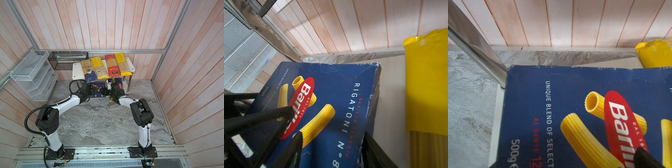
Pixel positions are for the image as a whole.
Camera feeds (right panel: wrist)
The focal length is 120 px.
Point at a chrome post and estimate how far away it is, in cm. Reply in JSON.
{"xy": [462, 30], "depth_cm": 11.9}
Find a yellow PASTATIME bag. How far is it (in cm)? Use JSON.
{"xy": [667, 54], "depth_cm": 22.9}
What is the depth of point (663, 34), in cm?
36.5
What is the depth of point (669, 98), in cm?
13.3
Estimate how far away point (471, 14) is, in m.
0.298
